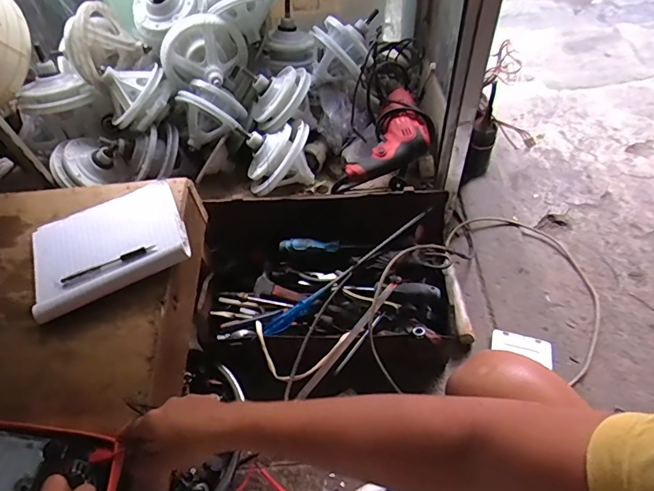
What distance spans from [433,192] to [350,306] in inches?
10.02

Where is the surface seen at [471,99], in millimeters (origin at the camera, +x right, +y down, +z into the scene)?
(217, -220, 682)

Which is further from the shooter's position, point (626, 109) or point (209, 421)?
point (626, 109)

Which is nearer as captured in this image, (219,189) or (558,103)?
(219,189)

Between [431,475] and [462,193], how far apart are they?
851 millimetres

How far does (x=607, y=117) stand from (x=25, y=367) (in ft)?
4.61

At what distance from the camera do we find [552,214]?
3.521 feet

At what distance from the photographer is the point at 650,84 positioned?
50.31 inches

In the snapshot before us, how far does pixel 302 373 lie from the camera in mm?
756

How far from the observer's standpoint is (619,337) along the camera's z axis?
87.7 centimetres

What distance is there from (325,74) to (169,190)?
0.39 m

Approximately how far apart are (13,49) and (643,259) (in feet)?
4.32

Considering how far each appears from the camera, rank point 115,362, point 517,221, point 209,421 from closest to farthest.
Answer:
point 209,421 < point 115,362 < point 517,221

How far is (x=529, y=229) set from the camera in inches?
41.00

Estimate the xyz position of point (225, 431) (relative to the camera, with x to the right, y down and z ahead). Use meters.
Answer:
(-0.095, 0.173, 0.422)

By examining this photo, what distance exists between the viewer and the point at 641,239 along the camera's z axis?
100.6 centimetres

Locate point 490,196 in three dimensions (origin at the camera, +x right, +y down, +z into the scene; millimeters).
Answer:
(396, -119, 1104)

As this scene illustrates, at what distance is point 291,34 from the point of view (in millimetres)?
970

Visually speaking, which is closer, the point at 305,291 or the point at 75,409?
the point at 75,409

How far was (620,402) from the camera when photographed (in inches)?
31.58

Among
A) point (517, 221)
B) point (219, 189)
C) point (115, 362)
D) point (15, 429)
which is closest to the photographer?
point (15, 429)

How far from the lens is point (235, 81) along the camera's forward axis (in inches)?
35.82

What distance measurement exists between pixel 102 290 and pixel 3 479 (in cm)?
23.1
